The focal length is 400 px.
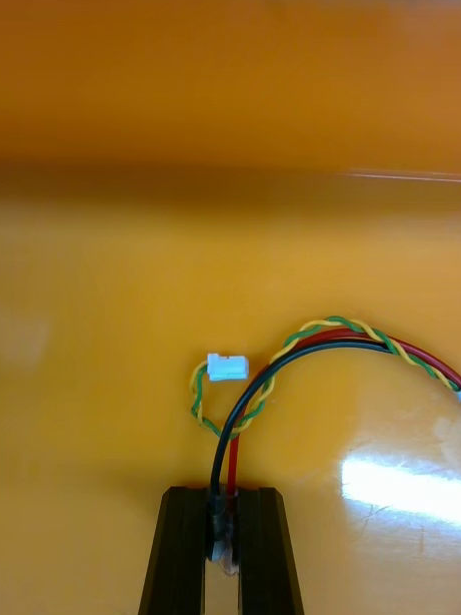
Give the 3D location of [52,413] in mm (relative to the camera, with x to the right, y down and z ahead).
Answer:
(-43, 25, 94)

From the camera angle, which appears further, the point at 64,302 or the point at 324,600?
the point at 324,600

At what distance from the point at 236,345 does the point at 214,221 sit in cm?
2.8

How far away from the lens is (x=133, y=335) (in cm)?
8.9

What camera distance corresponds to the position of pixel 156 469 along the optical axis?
0.10 metres

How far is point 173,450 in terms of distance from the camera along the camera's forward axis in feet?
0.32

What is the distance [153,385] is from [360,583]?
3.14 inches

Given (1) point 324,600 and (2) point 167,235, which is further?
(1) point 324,600

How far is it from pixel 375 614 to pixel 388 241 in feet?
0.34

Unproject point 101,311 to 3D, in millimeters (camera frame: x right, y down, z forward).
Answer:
(-29, 1, 88)

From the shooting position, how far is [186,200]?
0.08 metres

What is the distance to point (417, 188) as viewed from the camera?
8.3 cm

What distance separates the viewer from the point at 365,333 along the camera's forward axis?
0.09m

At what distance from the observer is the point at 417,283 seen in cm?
8.6

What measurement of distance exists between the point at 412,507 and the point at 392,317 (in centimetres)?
5.2

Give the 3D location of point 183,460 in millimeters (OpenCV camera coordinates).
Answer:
(-12, 38, 97)

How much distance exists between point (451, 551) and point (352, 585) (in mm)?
28

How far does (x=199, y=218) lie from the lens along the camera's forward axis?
0.08 m

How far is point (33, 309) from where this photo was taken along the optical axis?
0.09 m
